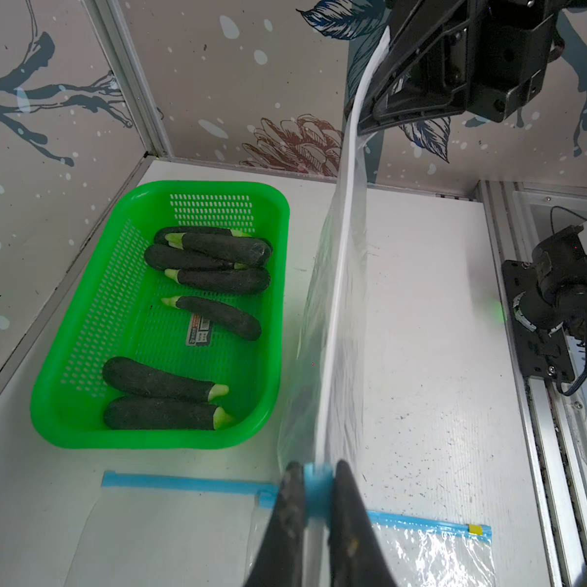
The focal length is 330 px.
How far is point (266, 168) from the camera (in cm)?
77.4
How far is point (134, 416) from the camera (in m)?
0.396
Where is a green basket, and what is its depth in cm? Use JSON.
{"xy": [118, 321], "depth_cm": 46.7}
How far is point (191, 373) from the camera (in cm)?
46.1
